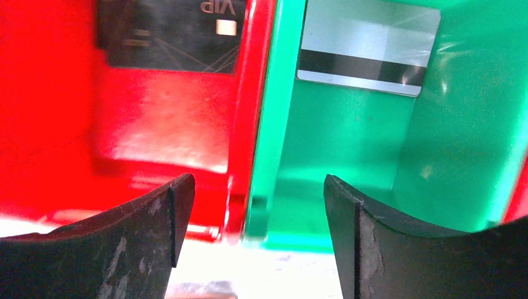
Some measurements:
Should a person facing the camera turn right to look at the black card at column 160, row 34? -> yes
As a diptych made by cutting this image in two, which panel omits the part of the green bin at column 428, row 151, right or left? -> left
